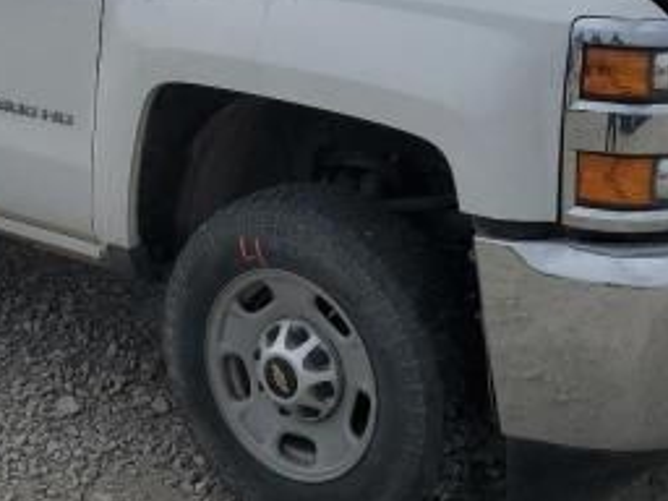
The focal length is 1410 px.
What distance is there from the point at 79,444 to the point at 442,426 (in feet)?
4.01

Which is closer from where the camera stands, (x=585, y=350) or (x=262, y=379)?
(x=585, y=350)

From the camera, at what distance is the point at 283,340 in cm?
332

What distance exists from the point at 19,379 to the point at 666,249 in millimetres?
2182

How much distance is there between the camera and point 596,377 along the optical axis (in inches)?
114

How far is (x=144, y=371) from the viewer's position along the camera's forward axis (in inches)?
173

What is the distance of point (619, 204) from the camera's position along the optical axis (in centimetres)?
282

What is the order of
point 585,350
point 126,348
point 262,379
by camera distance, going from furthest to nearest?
point 126,348 > point 262,379 > point 585,350

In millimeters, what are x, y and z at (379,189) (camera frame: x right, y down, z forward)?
(109, -150, 3479)

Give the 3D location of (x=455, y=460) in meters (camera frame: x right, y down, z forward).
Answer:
(0.26, 0.46, 3.25)

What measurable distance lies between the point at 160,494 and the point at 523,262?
130 centimetres

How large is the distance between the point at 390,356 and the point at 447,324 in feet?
0.56

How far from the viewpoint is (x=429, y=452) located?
10.3 feet

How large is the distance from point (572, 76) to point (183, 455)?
1.69m

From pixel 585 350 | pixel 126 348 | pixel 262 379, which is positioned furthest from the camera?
pixel 126 348

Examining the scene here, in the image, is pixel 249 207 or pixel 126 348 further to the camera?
pixel 126 348

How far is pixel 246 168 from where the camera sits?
370 centimetres

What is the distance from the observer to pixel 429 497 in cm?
325

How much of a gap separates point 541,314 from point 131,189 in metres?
1.14

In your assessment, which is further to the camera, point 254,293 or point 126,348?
point 126,348

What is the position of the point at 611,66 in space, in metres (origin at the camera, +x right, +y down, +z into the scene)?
(0.52, -0.35, 2.74)

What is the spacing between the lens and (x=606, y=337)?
2844mm

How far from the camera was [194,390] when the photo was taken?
3505 millimetres
